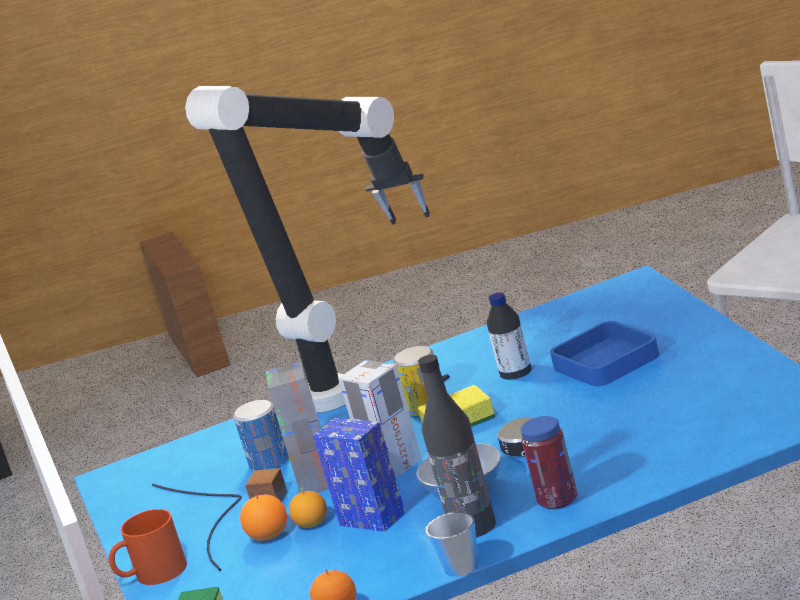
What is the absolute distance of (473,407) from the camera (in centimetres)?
351.2

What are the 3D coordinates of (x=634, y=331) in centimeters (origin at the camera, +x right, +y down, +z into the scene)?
(42.4, 5.7, 364.0)

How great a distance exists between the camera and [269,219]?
358.2 cm

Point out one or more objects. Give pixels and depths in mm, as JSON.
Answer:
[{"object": "bottle", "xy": [507, 339], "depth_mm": 3628}, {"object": "box", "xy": [383, 406], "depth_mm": 3376}]

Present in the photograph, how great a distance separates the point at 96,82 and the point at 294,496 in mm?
3150

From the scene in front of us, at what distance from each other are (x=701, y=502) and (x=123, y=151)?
244.4cm

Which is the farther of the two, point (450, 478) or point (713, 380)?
point (713, 380)

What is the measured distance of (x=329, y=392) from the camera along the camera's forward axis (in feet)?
12.210

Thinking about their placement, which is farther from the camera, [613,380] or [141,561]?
[613,380]

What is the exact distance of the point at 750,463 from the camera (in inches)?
124.58

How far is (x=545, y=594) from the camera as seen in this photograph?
4.482 m

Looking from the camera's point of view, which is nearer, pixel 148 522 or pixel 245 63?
pixel 148 522

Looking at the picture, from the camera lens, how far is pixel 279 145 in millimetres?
6346

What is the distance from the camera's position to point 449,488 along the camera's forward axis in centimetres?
313.1

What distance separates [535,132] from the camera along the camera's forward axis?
6410mm

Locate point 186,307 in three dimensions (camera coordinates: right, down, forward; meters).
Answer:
(-0.641, 0.023, 6.041)

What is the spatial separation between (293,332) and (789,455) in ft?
3.197

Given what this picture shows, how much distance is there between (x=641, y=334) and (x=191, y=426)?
2.428 metres
